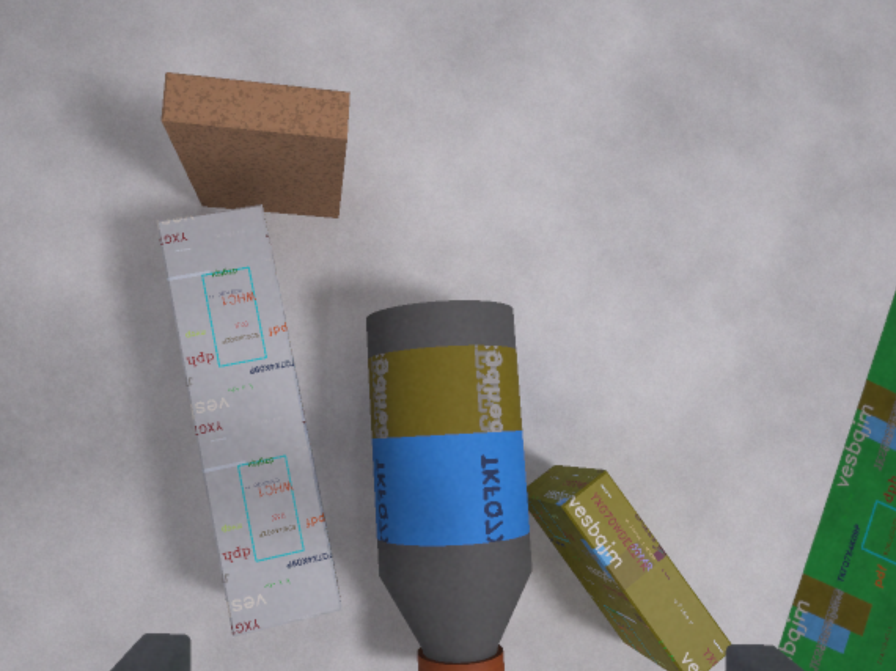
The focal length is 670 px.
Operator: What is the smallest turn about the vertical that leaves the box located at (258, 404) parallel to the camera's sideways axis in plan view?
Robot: 78°
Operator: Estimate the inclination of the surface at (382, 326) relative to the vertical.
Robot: 31°
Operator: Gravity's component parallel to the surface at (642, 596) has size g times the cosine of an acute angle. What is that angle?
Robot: 89°
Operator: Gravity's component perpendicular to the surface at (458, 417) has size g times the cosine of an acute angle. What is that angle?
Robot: 2°
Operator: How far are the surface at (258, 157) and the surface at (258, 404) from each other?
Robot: 8 centimeters
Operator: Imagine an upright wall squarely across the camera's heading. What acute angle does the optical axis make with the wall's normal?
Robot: 76°
